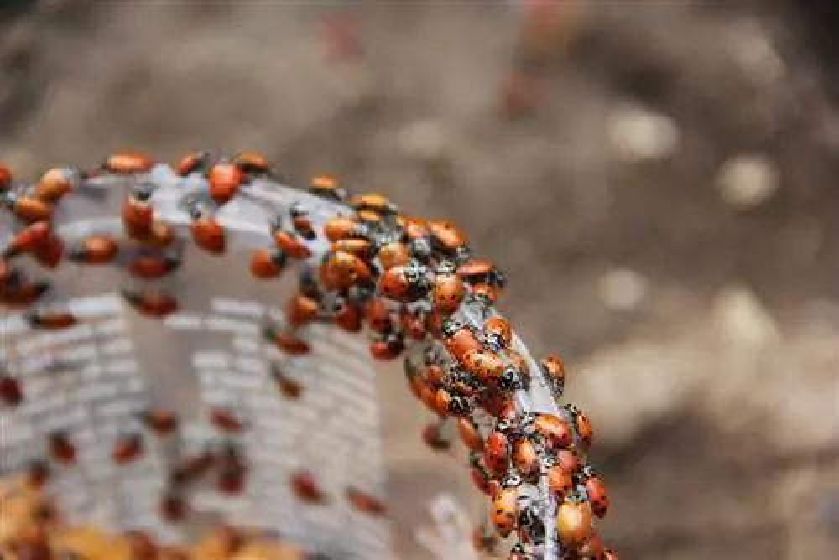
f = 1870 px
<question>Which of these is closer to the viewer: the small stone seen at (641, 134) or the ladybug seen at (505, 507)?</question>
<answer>The ladybug</answer>
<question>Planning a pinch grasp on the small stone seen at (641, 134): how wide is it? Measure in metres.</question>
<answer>0.013 metres</answer>
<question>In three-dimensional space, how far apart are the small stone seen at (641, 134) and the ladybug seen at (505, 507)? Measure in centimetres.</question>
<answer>14.6 centimetres</answer>
